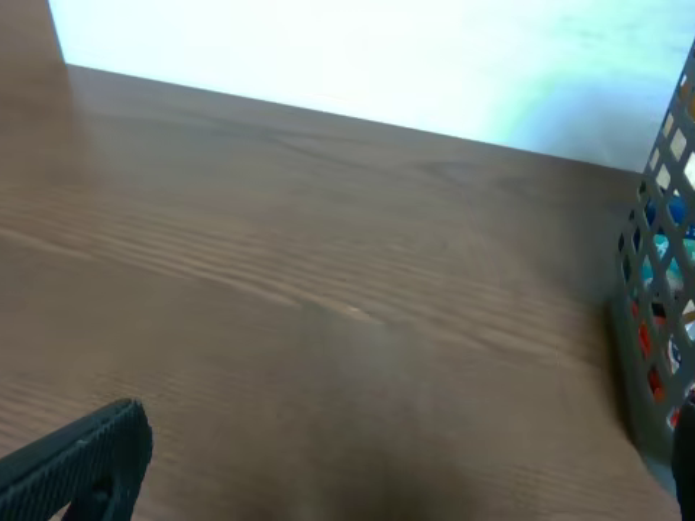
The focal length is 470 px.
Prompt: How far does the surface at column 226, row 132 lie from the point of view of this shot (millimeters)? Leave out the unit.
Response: 550

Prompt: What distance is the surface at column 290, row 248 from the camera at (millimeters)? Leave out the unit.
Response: 390

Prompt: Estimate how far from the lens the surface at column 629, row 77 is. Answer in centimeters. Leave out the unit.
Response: 51.0

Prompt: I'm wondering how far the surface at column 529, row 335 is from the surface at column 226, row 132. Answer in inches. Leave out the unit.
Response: 15.8

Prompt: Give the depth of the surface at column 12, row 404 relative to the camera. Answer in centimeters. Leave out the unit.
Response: 26.4

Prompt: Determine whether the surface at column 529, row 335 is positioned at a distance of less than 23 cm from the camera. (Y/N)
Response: N

